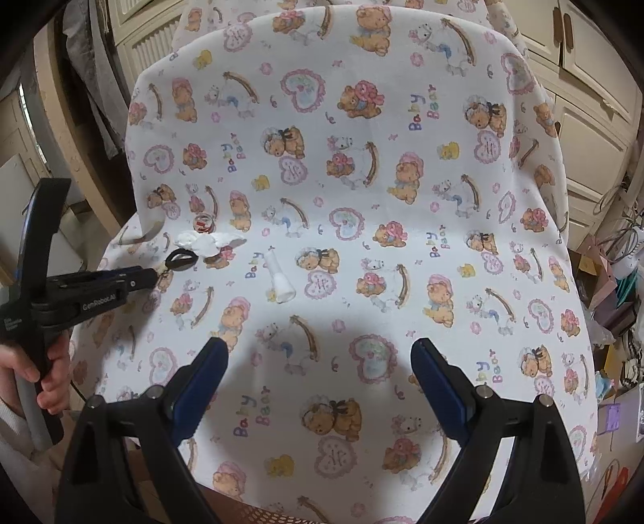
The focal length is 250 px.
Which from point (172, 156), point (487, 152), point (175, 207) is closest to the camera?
point (487, 152)

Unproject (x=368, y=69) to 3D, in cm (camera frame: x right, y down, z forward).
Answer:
(3.3, -14.0, 12.5)

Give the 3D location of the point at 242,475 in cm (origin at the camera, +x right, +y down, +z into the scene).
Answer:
(-4.9, 12.9, 11.1)

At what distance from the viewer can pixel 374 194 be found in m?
0.208

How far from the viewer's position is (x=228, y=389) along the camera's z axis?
0.150m

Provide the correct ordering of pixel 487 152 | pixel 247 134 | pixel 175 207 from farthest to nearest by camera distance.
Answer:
pixel 175 207
pixel 247 134
pixel 487 152

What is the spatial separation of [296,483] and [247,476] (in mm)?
32

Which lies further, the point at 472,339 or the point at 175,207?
the point at 175,207

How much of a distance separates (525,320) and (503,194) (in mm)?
115

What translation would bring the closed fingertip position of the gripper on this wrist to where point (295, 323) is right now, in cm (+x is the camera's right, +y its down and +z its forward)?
(-2.0, 0.2, 5.1)

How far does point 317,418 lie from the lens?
5.32 inches

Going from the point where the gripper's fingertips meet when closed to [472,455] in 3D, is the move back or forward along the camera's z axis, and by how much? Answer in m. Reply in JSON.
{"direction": "back", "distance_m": 0.088}

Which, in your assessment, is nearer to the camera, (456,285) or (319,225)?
(456,285)

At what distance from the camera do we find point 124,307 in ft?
0.660

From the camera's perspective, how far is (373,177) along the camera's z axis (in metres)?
0.195

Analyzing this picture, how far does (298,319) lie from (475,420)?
0.142 m

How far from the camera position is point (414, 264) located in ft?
0.668

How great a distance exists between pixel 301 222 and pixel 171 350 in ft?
0.558

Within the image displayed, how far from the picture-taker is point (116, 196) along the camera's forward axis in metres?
0.482

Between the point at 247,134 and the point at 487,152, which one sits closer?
the point at 487,152

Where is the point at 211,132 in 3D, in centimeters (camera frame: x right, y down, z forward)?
(-9.8, -12.6, 18.2)

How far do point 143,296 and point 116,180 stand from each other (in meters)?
0.629

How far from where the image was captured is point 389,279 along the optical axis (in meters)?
0.196

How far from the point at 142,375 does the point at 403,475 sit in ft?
0.689

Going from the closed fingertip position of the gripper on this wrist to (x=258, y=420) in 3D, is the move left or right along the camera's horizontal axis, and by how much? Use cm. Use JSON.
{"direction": "left", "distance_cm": 4.1}

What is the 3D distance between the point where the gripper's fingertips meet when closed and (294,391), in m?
0.049

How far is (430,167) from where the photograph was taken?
0.175 m
